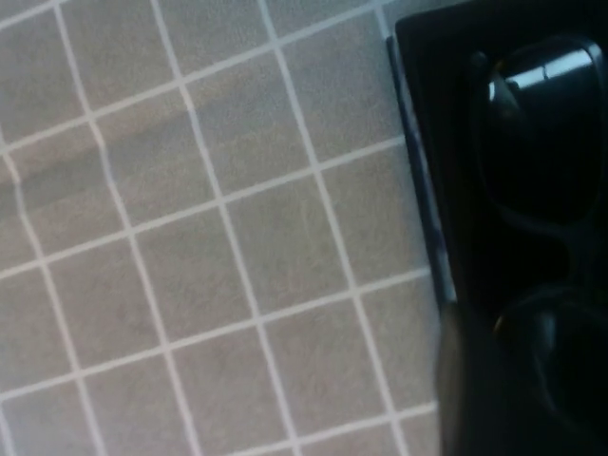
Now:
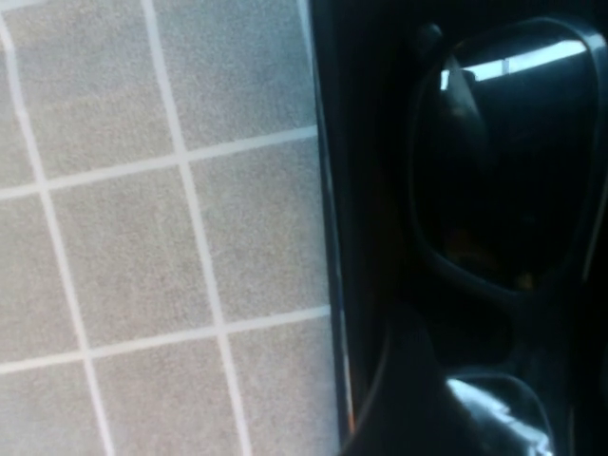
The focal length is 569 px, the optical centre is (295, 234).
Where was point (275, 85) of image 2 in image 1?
[378, 108]
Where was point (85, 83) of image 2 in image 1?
[244, 126]
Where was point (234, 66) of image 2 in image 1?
[347, 99]
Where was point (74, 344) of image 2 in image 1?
[249, 314]
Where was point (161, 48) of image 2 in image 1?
[295, 95]
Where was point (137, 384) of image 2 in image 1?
[296, 339]
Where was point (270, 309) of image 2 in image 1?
[390, 272]
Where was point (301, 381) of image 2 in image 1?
[420, 326]
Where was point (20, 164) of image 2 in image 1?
[203, 188]
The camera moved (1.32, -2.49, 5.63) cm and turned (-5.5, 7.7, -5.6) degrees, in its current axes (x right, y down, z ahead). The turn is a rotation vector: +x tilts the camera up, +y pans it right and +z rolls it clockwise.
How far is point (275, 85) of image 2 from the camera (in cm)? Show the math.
In image 1: (378, 108)
Lens distortion: small
Corrected for the turn = (378, 108) rotated by (5.5, -7.7, 5.6) degrees = (317, 56)
Shift in x = 317 − 275 = 42 px
Pixels from centre = 317 − 295 = 22 px
Depth = (focal length × move right − pixels from centre × move ahead) / shift = (569 × 1.32 − 22 × 5.63) / 42 = (751.08 − 123.86) / 42 = 627.22 / 42 = 14.9 cm
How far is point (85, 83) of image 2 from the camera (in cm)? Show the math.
In image 1: (244, 126)
Lens distortion: small
Corrected for the turn = (244, 126) rotated by (5.5, -7.7, 5.6) degrees = (178, 57)
Shift in x = 178 − 85 = 93 px
Pixels from centre = 178 − 295 = -117 px
Depth = (focal length × move right − pixels from centre × move ahead) / shift = (569 × 1.32 − (-117) × 5.63) / 93 = (751.08 − (-658.71)) / 93 = 1409.79 / 93 = 15.2 cm
